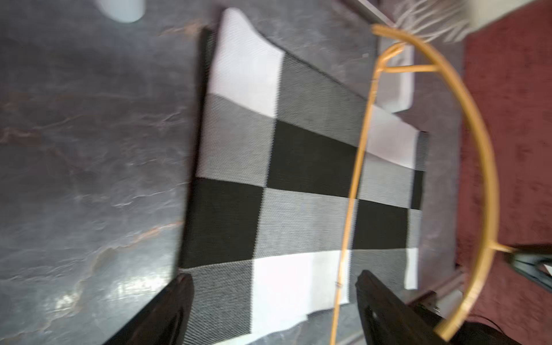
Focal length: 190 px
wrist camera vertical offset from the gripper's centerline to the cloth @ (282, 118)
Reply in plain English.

The cloth is 3.7 cm up.

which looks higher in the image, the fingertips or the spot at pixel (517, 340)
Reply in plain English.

In the image, the fingertips appear higher than the spot at pixel (517, 340).

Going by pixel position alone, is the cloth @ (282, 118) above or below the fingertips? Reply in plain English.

In the frame, the cloth @ (282, 118) is above the fingertips.

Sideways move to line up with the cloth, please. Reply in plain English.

About 1.0 cm to the right, I think.

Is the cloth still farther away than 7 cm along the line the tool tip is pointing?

yes

